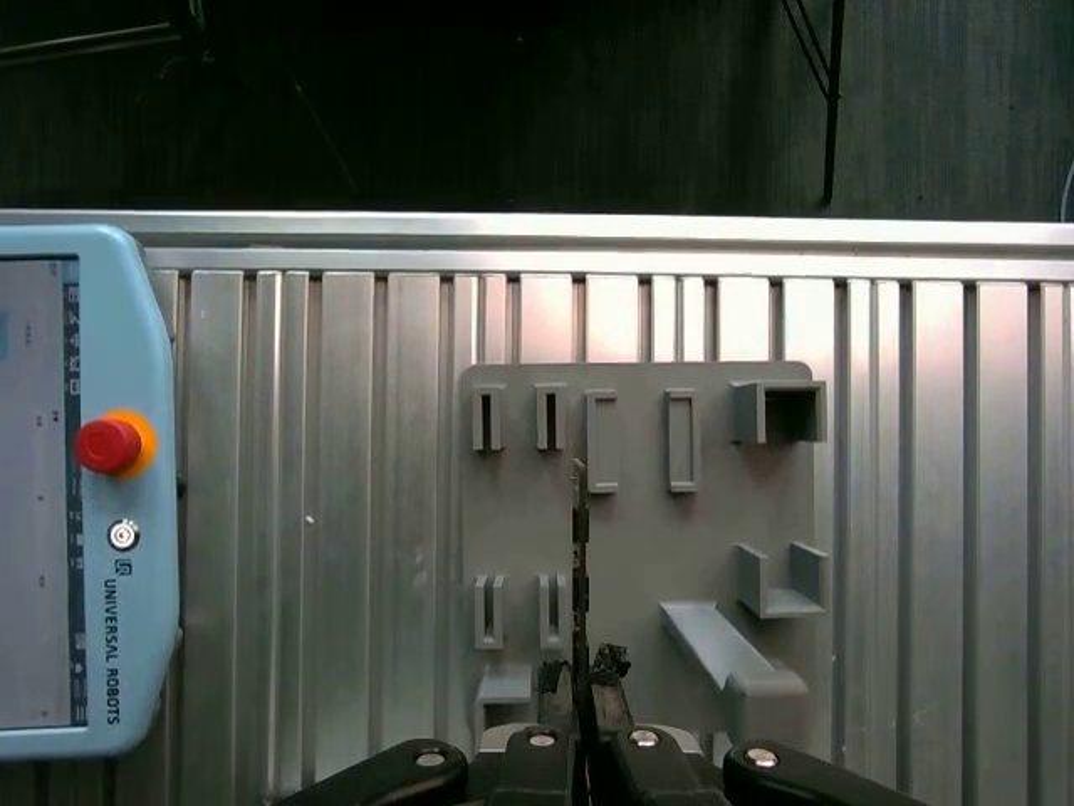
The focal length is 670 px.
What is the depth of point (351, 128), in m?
1.221
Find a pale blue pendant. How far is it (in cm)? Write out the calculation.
Pixel: (84, 554)
Endpoints: (89, 225), (89, 756)
Apparent span = 756 - 225 = 531 px
Actual span ≈ 29.0 cm
Depth = focal length × actual span / apparent span = 670 × 29.0 / 531 = 36.6 cm
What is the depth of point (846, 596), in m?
0.397
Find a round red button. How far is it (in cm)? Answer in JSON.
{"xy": [106, 445], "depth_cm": 34.2}
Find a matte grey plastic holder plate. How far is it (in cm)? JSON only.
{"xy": [646, 565], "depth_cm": 38.9}
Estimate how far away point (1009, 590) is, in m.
0.397
